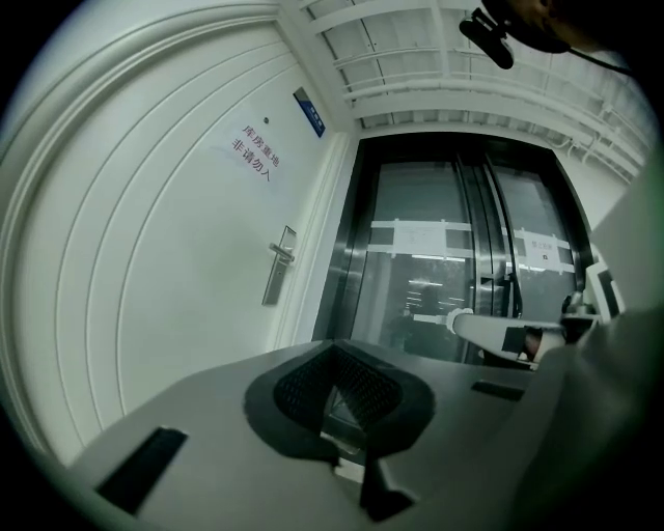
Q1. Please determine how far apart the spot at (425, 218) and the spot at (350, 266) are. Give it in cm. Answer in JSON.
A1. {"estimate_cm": 60.0}

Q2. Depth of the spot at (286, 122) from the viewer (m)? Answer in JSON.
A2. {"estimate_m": 0.539}

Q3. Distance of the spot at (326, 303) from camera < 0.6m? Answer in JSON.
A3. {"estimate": false}

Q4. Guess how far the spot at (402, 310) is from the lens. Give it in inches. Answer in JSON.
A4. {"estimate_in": 32.3}

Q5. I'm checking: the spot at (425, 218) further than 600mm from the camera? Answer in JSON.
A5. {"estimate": true}

